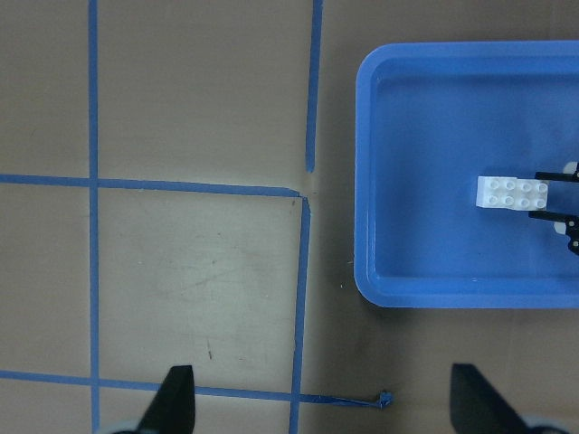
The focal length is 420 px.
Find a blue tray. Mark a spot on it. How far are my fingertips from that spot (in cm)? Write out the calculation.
Where the fingertips would meet: pixel (324, 368), depth ≈ 16.0 cm
Blue tray: pixel (450, 113), depth ≈ 44.2 cm
Ahead = object depth - fingertip depth = 44.2 - 16.0 = 28.2 cm
Right of the fingertips ≈ 15.5 cm
Down from the fingertips ≈ -16.7 cm
Distance = √(ahead² + right² + down²) = √(28.2² + 15.5² + (-16.7)²) = 36.3 cm
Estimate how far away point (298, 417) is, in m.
0.49
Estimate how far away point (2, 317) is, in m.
0.50
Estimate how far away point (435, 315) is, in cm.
47.1
